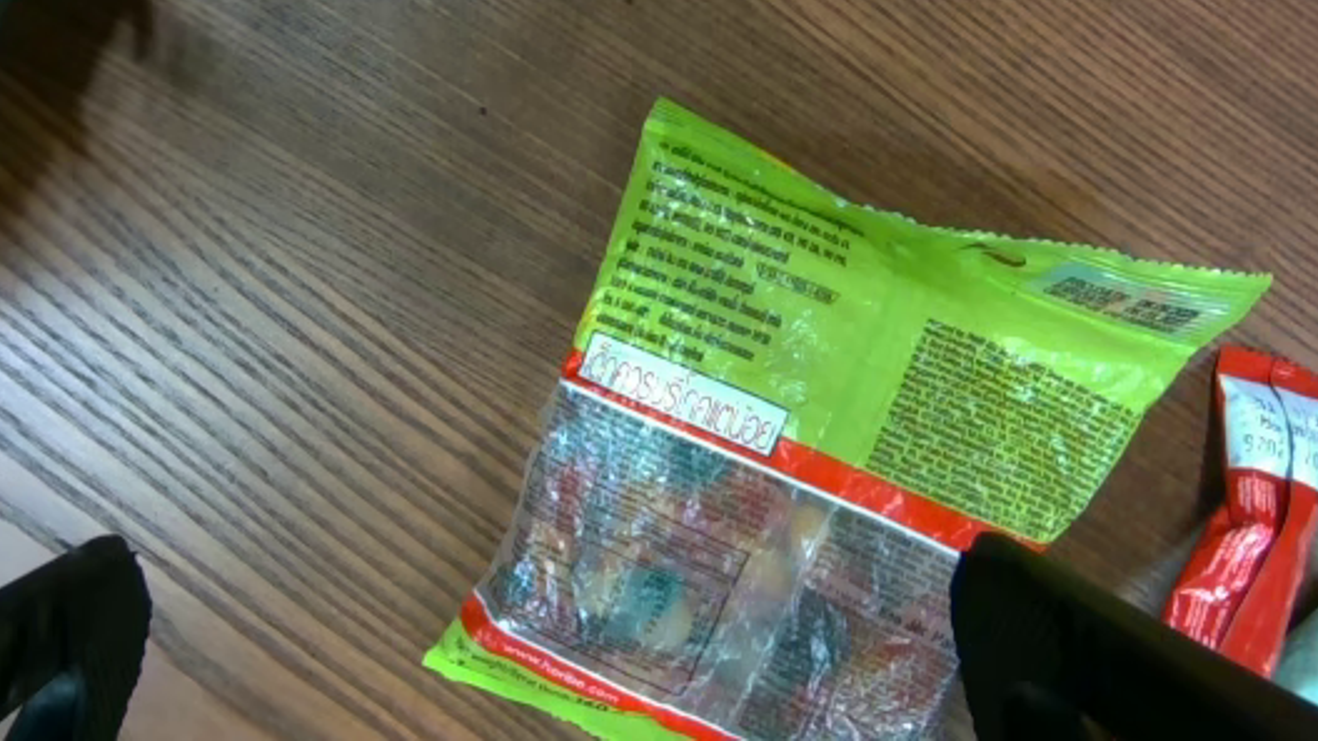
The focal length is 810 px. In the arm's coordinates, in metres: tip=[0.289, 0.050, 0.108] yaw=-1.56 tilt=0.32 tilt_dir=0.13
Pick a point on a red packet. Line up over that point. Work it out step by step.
Red packet: pixel (1236, 540)
Where the gripper would land: (569, 367)
Gap right in the image ~ 0.167 m
Gap up in the image ~ -0.041 m
Image right, in the arm's axes = (cos(yaw), sin(yaw)) = (cos(-1.56), sin(-1.56)) = (0.011, -1.000)
Image up, in the arm's axes = (-sin(yaw), cos(yaw)) = (1.000, 0.011)
Move = gap right * image right + gap up * image up = 0.167 * (0.011, -1.000) + (-0.041) * (1.000, 0.011) = (-0.039, -0.167) m
Target = tip + move = (0.289, 0.050) + (-0.039, -0.167) = (0.250, -0.117) m
Length of the move = sqrt((-0.039)**2 + (-0.167)**2) = 0.171 m
Lined up before moving (within 0.02 m)? 0.171 >= 0.02, so no
